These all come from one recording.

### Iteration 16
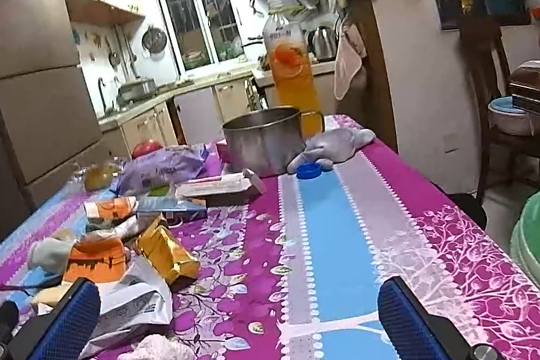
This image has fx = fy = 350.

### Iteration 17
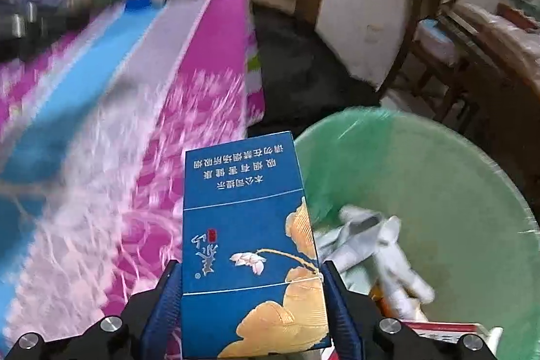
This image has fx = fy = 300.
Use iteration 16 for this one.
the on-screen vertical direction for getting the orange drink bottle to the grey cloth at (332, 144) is down
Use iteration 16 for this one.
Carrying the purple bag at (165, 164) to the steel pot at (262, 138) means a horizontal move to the right in the frame.
